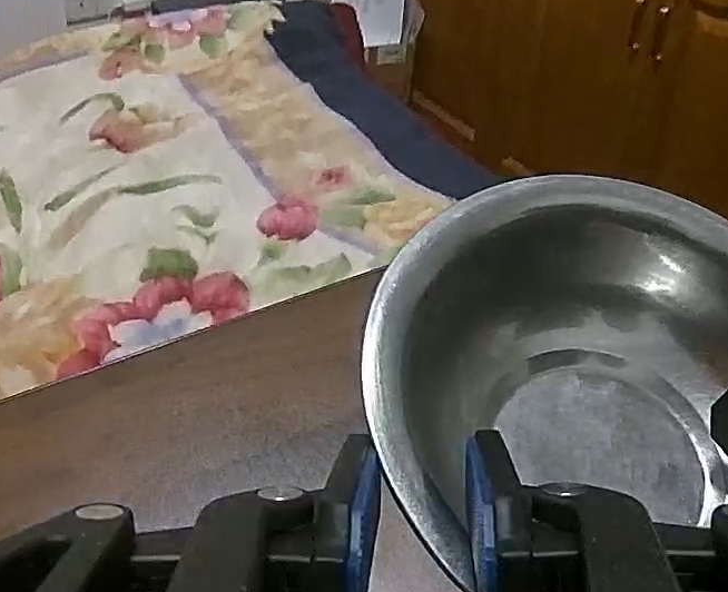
Give the depth of point (505, 403) relative to the camera.
20.1 cm.
Under 19 cm from the camera, point (30, 426)? Write 1 for yes and 0 for no.
0
Is point (120, 262) or is point (430, 154) the farther one from the camera?
Point (430, 154).
